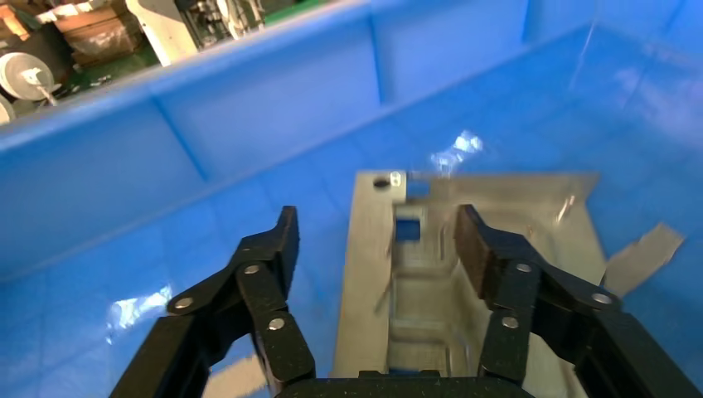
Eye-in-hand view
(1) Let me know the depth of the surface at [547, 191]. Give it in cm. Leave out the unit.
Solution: 22.5
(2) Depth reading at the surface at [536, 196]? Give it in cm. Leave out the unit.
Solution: 22.6
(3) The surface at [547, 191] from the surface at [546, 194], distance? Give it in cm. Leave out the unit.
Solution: 0.2
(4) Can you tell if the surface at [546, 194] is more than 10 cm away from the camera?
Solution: yes
